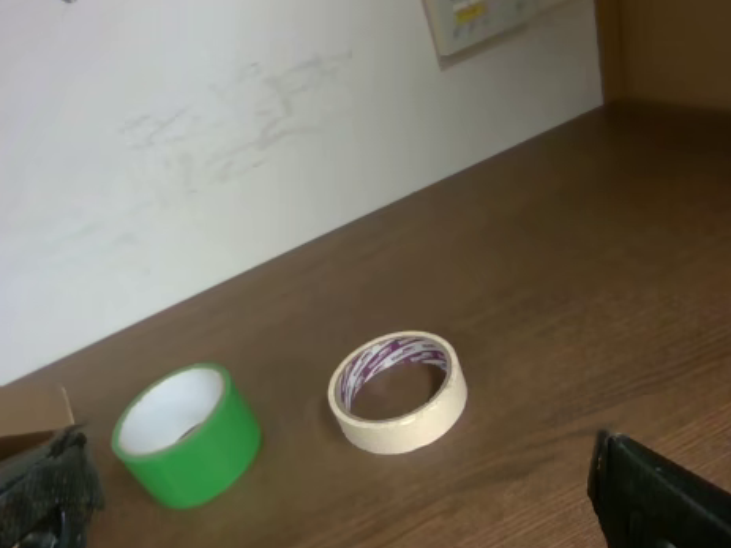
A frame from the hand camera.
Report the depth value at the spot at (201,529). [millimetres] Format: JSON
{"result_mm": 316}
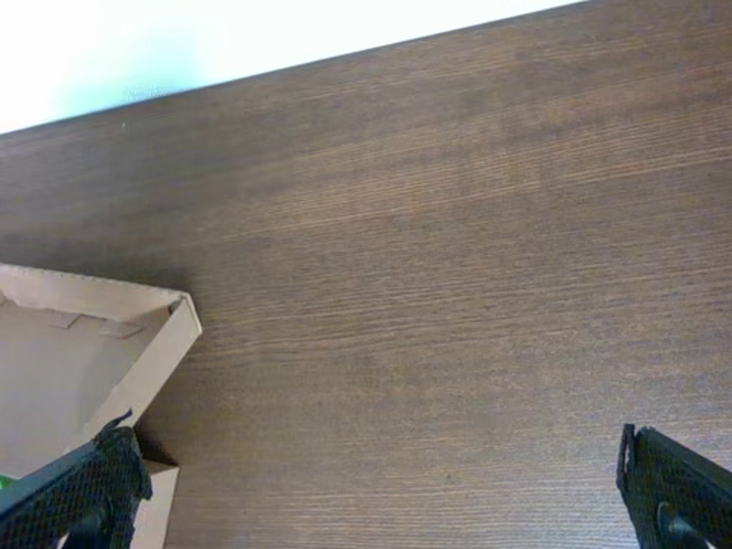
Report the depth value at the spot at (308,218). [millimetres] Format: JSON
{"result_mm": 402}
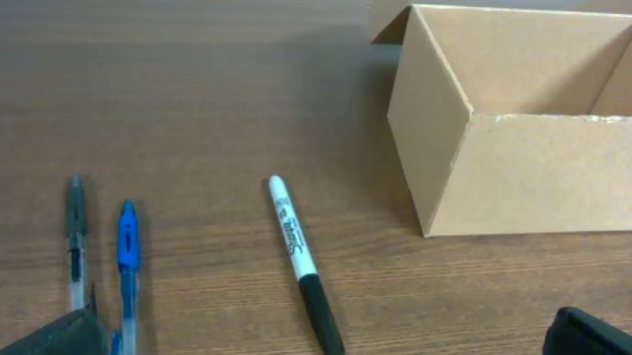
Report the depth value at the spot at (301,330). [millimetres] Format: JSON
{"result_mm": 246}
